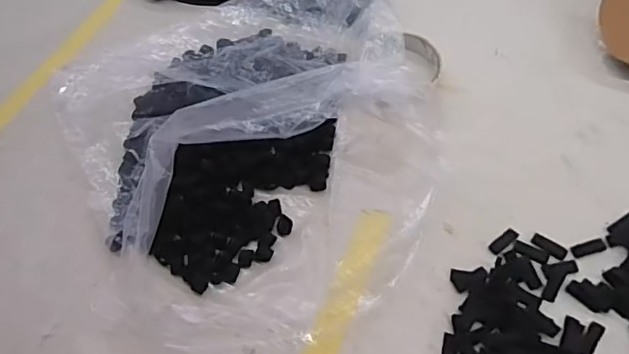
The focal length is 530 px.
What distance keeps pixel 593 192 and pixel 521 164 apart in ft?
0.194

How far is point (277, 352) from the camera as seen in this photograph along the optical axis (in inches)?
16.04

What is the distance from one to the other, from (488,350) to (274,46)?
31.9 centimetres

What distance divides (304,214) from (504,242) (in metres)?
0.162

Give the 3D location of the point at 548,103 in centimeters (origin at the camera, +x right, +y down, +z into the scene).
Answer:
(21.5, -7.0, 52.0)

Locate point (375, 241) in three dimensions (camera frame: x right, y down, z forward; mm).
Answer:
(49, 52, 448)

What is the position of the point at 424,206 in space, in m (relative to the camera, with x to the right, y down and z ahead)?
(0.082, 0.022, 0.419)

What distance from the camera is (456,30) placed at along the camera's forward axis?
0.573 meters

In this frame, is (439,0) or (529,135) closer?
(529,135)

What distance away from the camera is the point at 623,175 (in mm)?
480

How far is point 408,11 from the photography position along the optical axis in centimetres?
58.5

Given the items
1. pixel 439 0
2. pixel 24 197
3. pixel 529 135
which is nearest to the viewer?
pixel 24 197

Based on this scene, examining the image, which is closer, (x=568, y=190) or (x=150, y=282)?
(x=150, y=282)

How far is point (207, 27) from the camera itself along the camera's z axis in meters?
0.555

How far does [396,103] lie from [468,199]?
114 mm

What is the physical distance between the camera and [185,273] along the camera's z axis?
42.6 centimetres

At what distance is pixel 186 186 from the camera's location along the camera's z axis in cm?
46.4

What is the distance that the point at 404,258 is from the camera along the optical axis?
1.391 ft

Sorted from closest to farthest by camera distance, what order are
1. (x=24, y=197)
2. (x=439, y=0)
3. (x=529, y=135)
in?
(x=24, y=197) → (x=529, y=135) → (x=439, y=0)

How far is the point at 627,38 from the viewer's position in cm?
52.4

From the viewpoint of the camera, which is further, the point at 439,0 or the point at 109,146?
the point at 439,0

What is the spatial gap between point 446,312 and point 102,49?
0.419 metres

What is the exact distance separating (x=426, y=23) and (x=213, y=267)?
0.343 m
